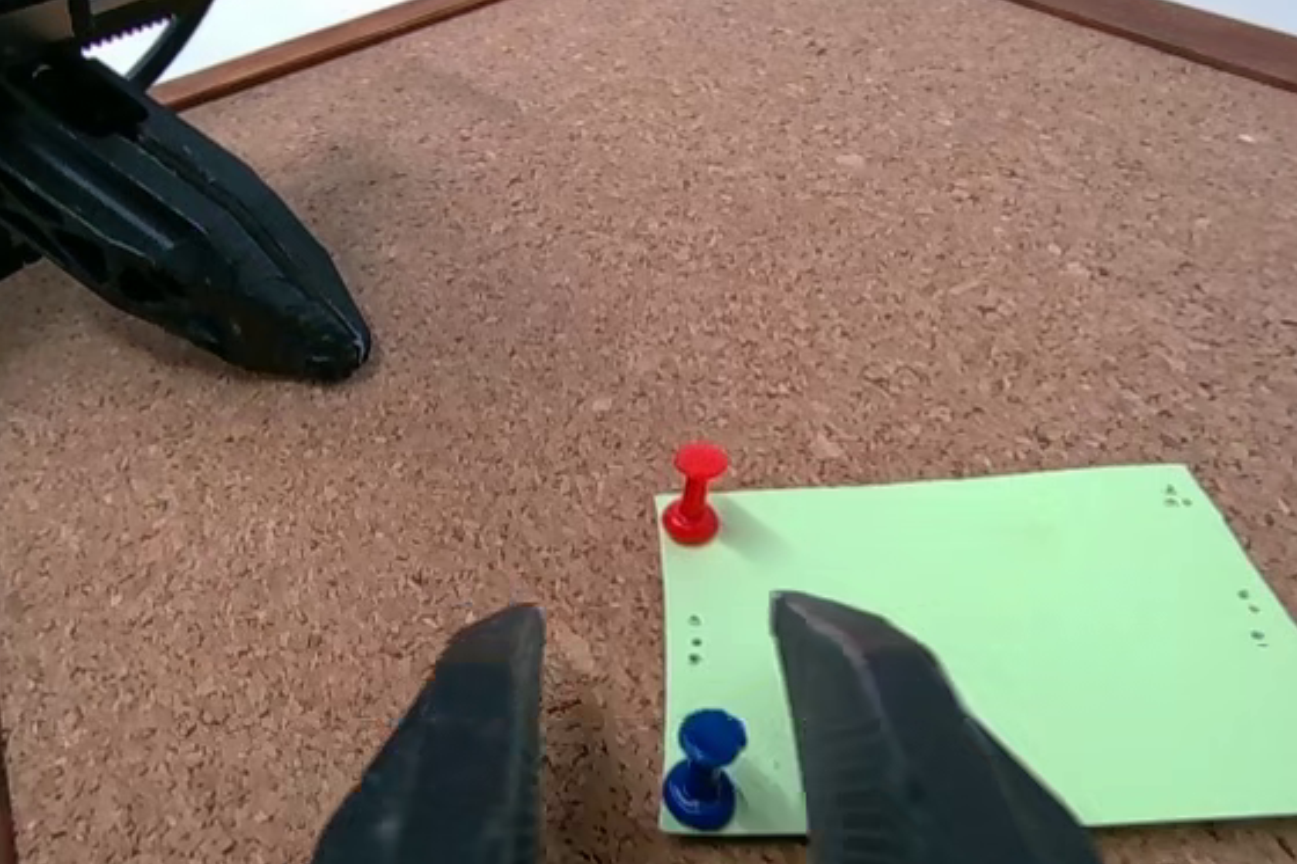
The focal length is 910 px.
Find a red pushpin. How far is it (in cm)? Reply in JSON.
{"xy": [693, 492], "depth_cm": 12.1}
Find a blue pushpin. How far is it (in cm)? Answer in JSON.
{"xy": [705, 767], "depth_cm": 8.7}
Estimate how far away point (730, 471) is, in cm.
13.4
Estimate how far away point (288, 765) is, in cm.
11.0
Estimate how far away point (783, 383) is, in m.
0.144
